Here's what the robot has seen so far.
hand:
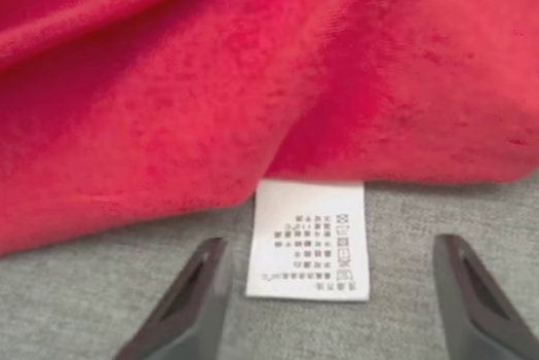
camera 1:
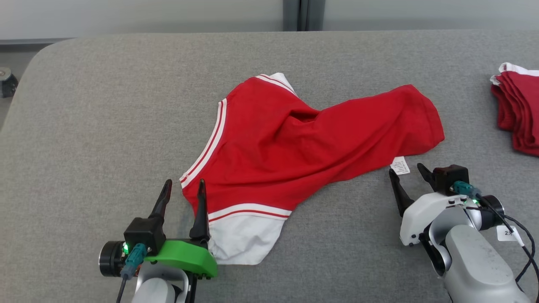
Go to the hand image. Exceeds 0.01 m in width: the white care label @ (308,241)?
yes
